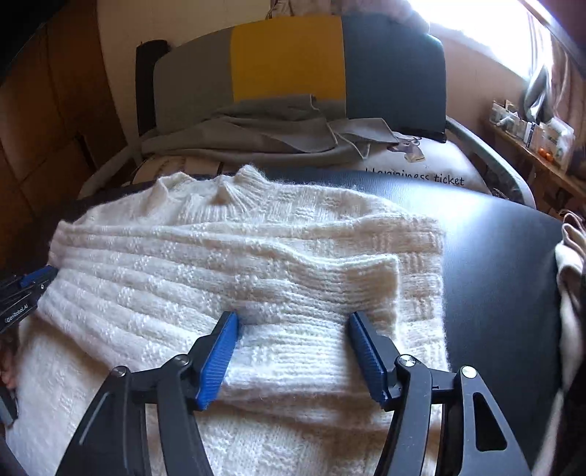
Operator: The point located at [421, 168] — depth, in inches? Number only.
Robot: 17.6
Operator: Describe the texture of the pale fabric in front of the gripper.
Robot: soft, with ribbed lines
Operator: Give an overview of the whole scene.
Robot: A black gripper with blue fingertips reaches towards a pile of cream-coloured fabric on a dark table. Behind the table is a chair with a grey, yellow and dark blue backrest and a grey cloth lying on it. Bright light comes in at the upper right, near a side surface crowded with small items.
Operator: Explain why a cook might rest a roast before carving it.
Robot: Resting helps the meat keep more of its juices when it is cut.
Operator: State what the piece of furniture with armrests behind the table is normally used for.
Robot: sitting on
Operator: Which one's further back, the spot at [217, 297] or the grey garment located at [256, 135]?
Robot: grey garment located at [256, 135]
